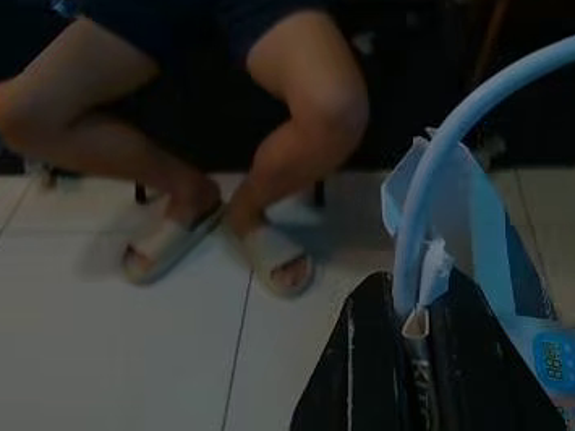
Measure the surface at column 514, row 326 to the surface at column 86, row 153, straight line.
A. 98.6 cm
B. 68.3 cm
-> A
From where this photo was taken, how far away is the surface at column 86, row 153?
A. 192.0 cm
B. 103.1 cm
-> B
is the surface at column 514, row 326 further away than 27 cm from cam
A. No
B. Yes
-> A
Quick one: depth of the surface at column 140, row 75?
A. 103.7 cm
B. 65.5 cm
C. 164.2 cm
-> A
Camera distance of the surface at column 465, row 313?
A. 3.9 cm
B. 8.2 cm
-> B
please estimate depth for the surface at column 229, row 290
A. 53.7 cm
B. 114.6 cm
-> B
